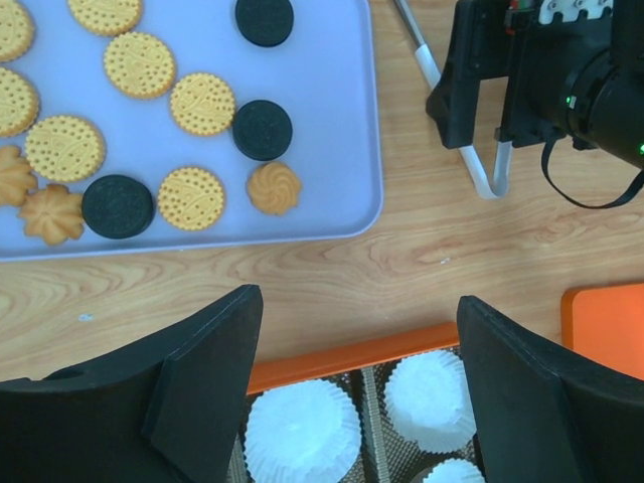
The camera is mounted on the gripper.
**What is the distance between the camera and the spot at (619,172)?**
42 cm

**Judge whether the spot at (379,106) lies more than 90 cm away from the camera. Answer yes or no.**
No

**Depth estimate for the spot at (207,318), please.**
11 cm

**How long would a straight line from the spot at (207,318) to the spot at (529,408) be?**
8 cm

